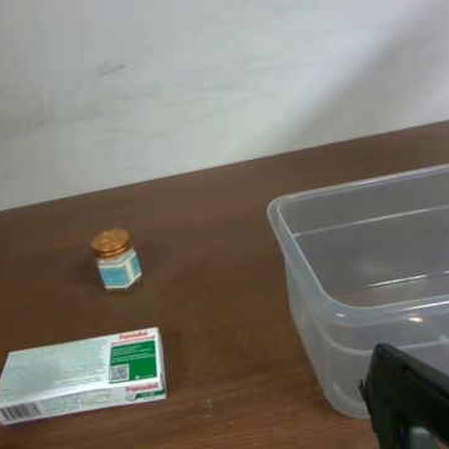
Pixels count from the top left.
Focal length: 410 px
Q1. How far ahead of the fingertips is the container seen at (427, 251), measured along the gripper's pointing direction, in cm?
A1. 21.2 centimetres

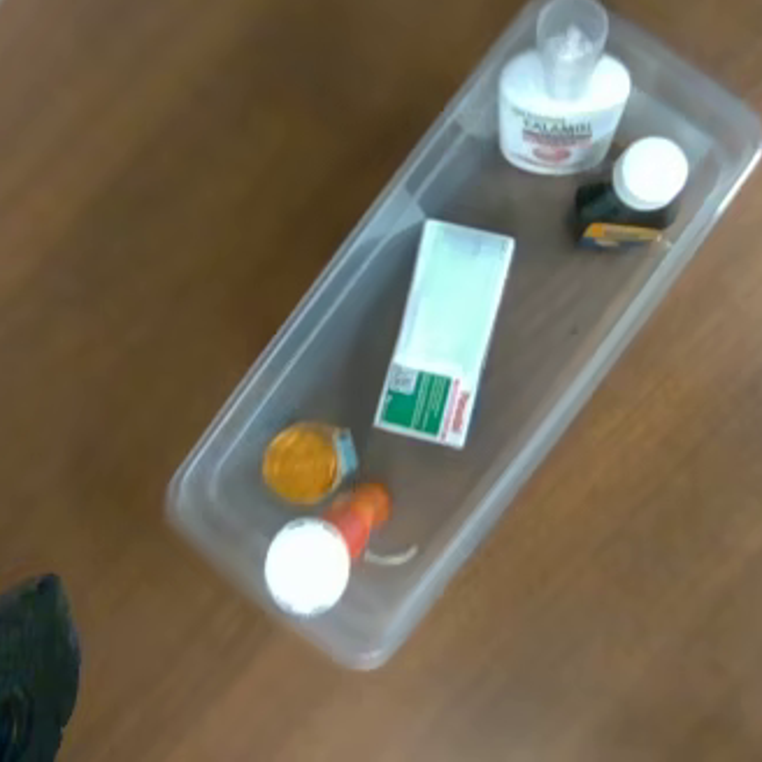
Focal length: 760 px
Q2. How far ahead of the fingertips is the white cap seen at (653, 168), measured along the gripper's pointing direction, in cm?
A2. 26.2 centimetres

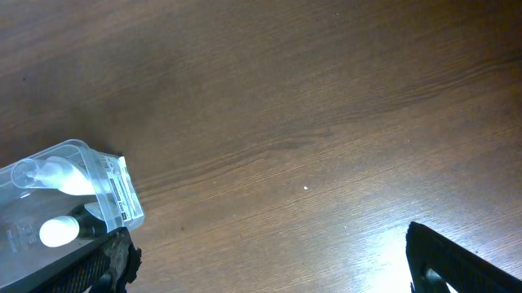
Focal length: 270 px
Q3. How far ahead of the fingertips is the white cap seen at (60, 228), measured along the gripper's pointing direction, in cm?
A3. 14.7 centimetres

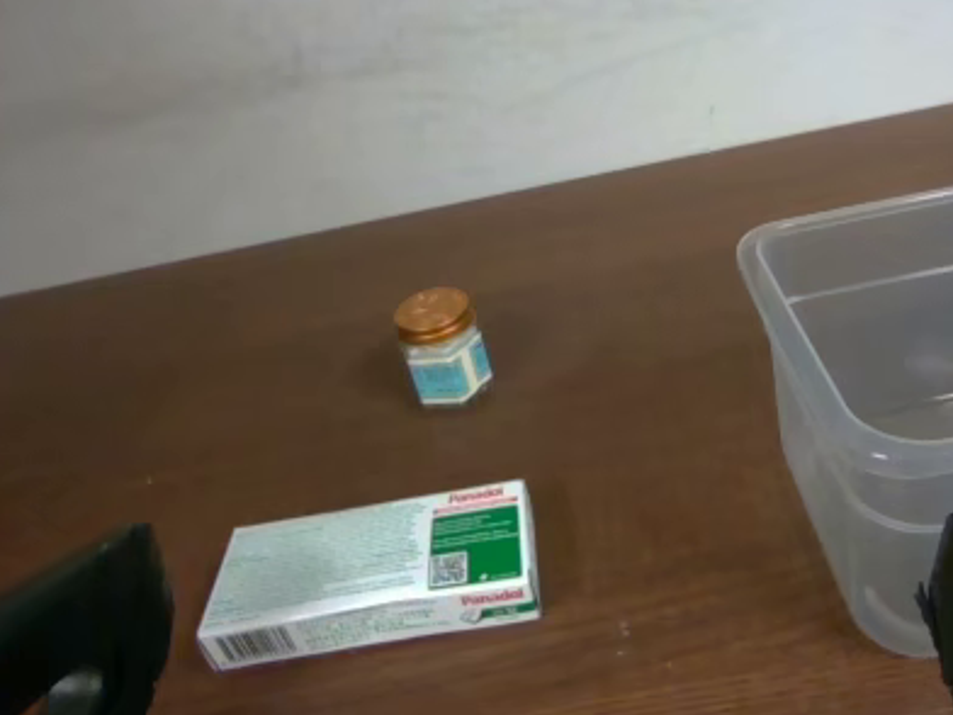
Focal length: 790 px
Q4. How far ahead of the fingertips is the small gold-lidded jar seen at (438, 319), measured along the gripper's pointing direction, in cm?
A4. 27.1 centimetres

